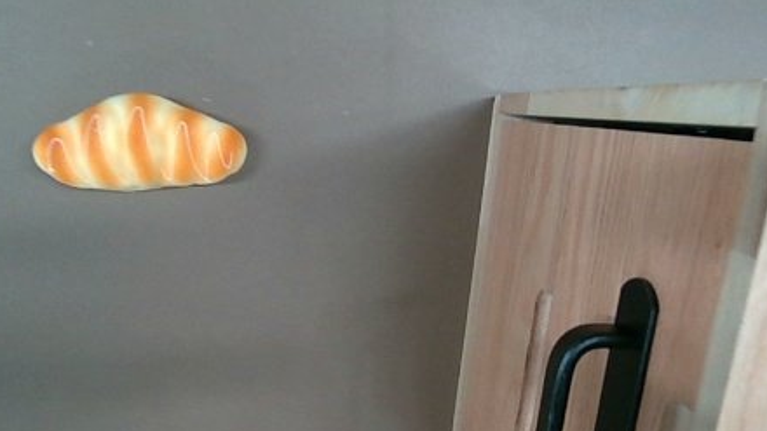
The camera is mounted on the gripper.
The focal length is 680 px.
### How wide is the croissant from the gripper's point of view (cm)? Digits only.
6.2

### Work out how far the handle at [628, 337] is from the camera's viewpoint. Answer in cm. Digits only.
27.3

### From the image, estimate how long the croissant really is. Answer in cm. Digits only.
13.3

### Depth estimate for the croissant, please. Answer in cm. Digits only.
43.7

